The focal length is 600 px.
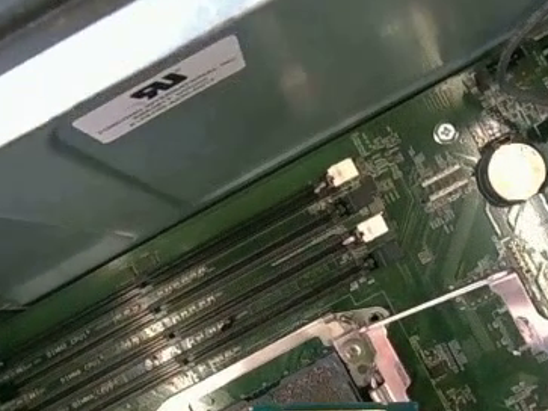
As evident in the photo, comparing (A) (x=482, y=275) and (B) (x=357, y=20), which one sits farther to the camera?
(A) (x=482, y=275)

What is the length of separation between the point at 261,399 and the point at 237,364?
0.015m

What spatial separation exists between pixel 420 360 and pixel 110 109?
148 mm

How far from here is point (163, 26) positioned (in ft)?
0.219

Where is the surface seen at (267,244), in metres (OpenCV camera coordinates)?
(-0.002, 0.014, 0.210)

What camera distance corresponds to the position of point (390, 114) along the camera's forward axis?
0.214m

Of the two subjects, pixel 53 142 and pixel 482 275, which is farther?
pixel 482 275

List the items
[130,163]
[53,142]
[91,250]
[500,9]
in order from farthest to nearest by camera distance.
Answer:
[91,250] > [500,9] > [130,163] > [53,142]

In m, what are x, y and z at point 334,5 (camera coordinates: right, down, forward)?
(0.010, -0.034, 0.106)

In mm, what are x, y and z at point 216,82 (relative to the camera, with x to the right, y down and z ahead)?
(-10, -22, 115)

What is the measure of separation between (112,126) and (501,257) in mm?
150

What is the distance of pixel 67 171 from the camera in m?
0.117

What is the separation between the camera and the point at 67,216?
0.148 meters

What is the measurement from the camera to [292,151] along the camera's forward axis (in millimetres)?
209

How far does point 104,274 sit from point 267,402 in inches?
2.90

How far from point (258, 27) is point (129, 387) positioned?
15.0 cm

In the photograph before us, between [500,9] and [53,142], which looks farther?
[500,9]

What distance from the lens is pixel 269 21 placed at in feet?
0.326

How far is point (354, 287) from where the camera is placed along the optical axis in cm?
20.9

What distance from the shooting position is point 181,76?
4.09 inches

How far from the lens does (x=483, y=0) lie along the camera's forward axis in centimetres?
15.4

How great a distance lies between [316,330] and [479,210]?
7.1 cm

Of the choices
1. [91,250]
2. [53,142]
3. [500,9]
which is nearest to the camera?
[53,142]
